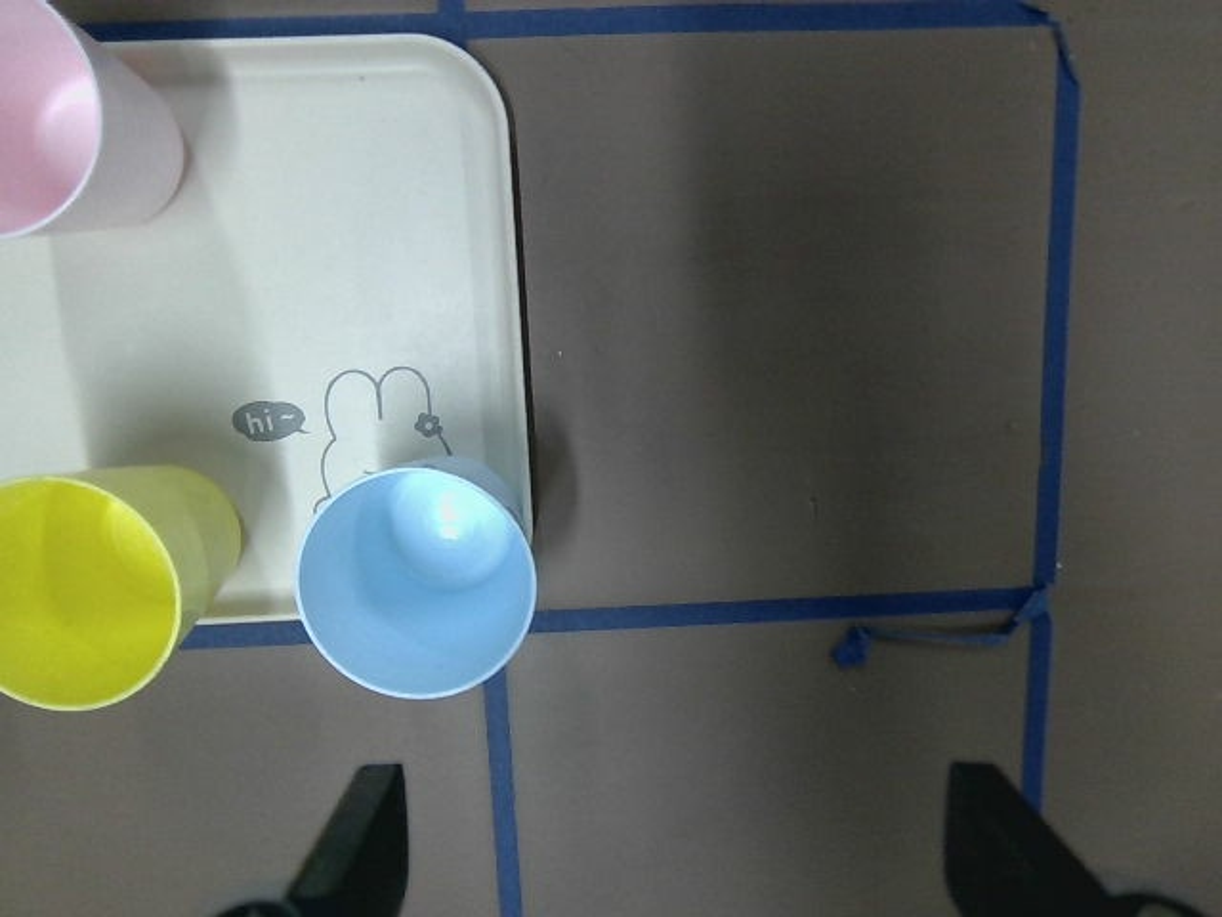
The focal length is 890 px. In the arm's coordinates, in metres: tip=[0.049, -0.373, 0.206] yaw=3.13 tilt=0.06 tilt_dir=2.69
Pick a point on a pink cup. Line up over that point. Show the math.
Pink cup: pixel (48, 117)
Spot straight below the gripper: (622, 529)
Error right in the image ≈ -0.209 m
Error up in the image ≈ 0.165 m
Image right, in the arm's axes = (cos(yaw), sin(yaw)) = (cos(3.13), sin(3.13)) = (-1.000, 0.012)
Image up, in the arm's axes = (-sin(yaw), cos(yaw)) = (-0.012, -1.000)
Move = error right × image right + error up × image up = -0.209 × (-1.000, 0.012) + 0.165 × (-0.012, -1.000) = (0.207, -0.168) m
New position = tip + move = (0.049, -0.373) + (0.207, -0.168) = (0.256, -0.541) m
Length of the move = √(0.207² + (-0.168)²) = 0.267 m
Already lined up (within 0.02 m)? 0.267 ≥ 0.02, so no
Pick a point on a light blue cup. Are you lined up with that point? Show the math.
Light blue cup: pixel (417, 583)
Spot straight below the gripper: (622, 529)
Error right in the image ≈ -0.085 m
Error up in the image ≈ -0.017 m
Image right, in the arm's axes = (cos(yaw), sin(yaw)) = (cos(3.13), sin(3.13)) = (-1.000, 0.012)
Image up, in the arm's axes = (-sin(yaw), cos(yaw)) = (-0.012, -1.000)
Move = error right × image right + error up × image up = -0.085 × (-1.000, 0.012) + (-0.017) × (-0.012, -1.000) = (0.085, 0.016) m
New position = tip + move = (0.049, -0.373) + (0.085, 0.016) = (0.134, -0.357) m
Length of the move = √(0.085² + 0.016²) = 0.086 m
Lined up (within 0.02 m)? 0.086 ≥ 0.02, so no
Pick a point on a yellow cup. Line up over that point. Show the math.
Yellow cup: pixel (96, 595)
Spot straight below the gripper: (622, 529)
Error right in the image ≈ -0.200 m
Error up in the image ≈ -0.011 m
Image right, in the arm's axes = (cos(yaw), sin(yaw)) = (cos(3.13), sin(3.13)) = (-1.000, 0.012)
Image up, in the arm's axes = (-sin(yaw), cos(yaw)) = (-0.012, -1.000)
Move = error right × image right + error up × image up = -0.200 × (-1.000, 0.012) + (-0.011) × (-0.012, -1.000) = (0.200, 0.009) m
New position = tip + move = (0.049, -0.373) + (0.200, 0.009) = (0.249, -0.364) m
Length of the move = √(0.200² + 0.009²) = 0.200 m
Already lined up (within 0.02 m)? 0.200 ≥ 0.02, so no
